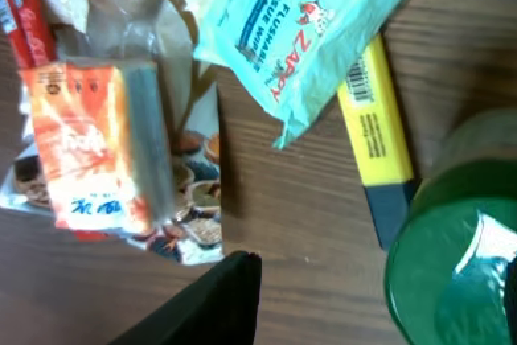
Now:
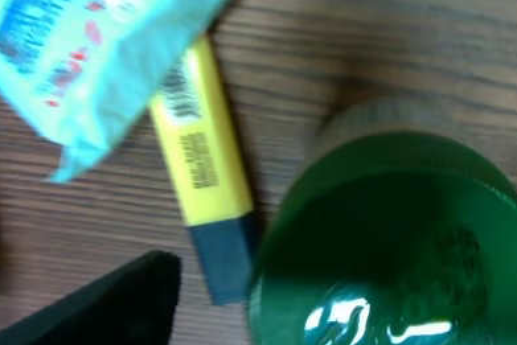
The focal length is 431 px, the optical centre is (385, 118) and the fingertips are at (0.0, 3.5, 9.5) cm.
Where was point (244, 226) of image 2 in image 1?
[405, 191]
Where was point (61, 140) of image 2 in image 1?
[279, 117]
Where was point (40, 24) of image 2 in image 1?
[267, 34]
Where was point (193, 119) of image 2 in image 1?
[368, 103]
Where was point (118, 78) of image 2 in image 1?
[317, 74]
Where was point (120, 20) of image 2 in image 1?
[320, 31]
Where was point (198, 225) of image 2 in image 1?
[370, 186]
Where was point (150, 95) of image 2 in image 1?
[338, 84]
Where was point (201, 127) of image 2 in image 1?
[374, 109]
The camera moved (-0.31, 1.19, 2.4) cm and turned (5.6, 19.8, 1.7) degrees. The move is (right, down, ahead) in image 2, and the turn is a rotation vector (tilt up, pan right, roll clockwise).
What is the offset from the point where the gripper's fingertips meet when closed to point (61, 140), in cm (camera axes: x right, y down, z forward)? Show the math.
In image 1: (279, 117)
Lens distortion: small, but the shift is too small to rely on once the turn is undone
Estimated depth: about 13.1 cm
Right of the camera: about -10.0 cm
Down from the camera: about 0.7 cm
From the fingertips = (right, down, depth) - fingertips = (-10.0, 0.7, 13.1) - (0.0, 3.5, 9.5) = (-10.0, -2.8, 3.6) cm
Would the fingertips close on that exact spot? no
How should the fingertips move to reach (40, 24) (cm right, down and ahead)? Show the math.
In image 1: (267, 34)
Lens distortion: small
With the camera's turn undone = (267, 34) rotated by (-5.6, -19.8, -1.7) degrees = (83, 73)
Shift in y = 73 - 24 = 49 px
Pixels from centre = 73 - 118 = -45 px
Depth = (focal length * move down - pixels from centre * move ahead) / shift = (431 * 1.19 - (-45) * 2.4) / 49 = (512.89 - (-108)) / 49 = 620.89 / 49 = 12.7 cm
Right of the camera = (x - centre x) * depth / focal length = (40 - 385) * 12.7 / 431 = -10.2 cm
Down from the camera = (y - centre y) * depth / focal length = (24 - 118) * 12.7 / 431 = -2.8 cm
From the fingertips = (right, down, depth) - fingertips = (-10.2, -2.8, 12.7) - (0.0, 3.5, 9.5) = (-10.2, -6.3, 3.2) cm
Would the fingertips close on that exact spot? no
